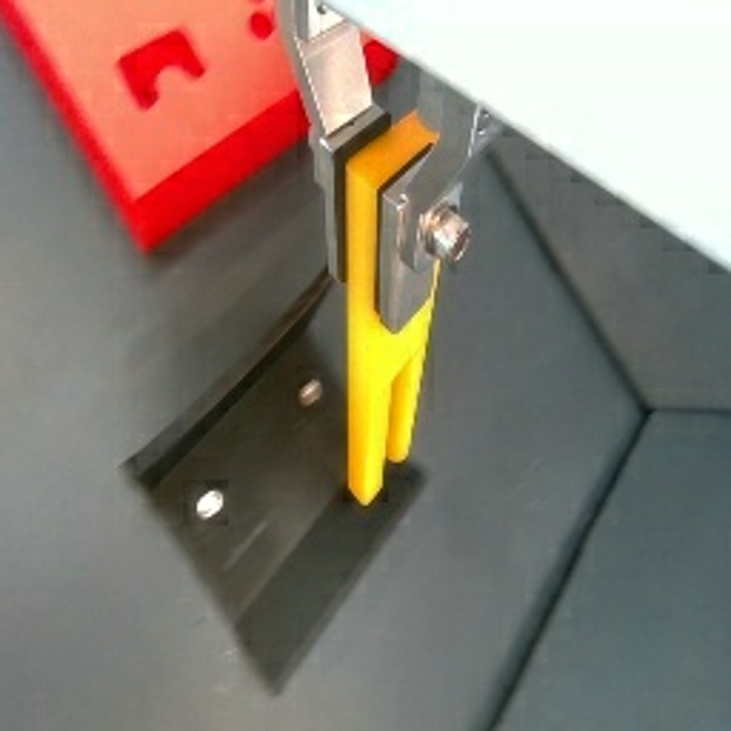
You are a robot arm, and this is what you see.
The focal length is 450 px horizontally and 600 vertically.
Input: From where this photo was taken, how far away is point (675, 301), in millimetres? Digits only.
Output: 354
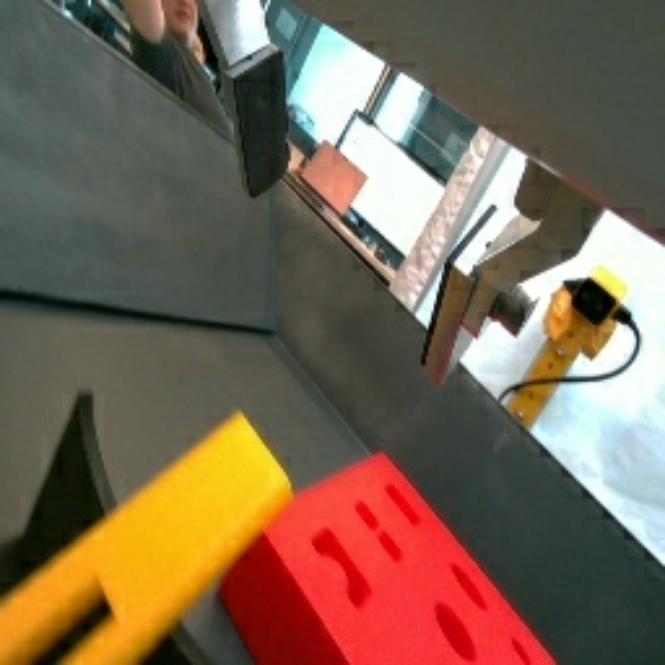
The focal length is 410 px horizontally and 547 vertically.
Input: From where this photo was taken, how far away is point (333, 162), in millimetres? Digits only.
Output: 2333
